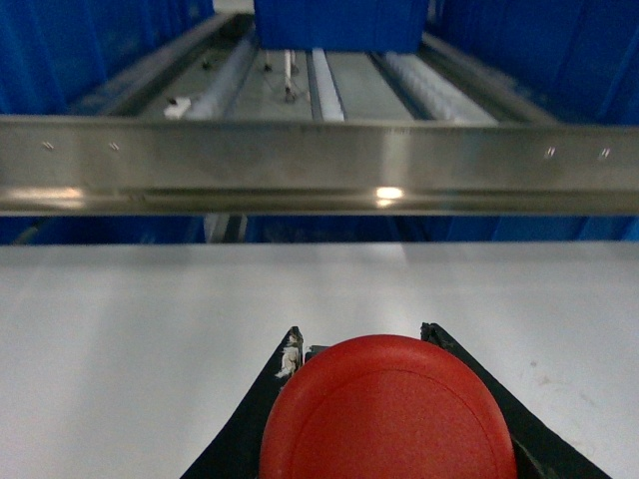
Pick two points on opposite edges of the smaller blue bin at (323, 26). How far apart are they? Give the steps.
Physical span ~ 31.6 cm
Edges: (257, 26), (423, 26)
Span in the image = 423 - 257 = 166 px
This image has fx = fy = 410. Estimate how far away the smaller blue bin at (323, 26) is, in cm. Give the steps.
Depth = focal length * physical span / span in the image = 410 * 31.6 / 166 = 78.0 cm
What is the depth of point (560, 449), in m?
0.061
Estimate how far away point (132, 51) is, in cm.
52.7
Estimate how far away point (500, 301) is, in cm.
45.4
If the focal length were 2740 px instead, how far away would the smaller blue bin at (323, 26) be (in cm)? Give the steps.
Depth = focal length * physical span / span in the image = 2740 * 31.6 / 166 = 521.6 cm
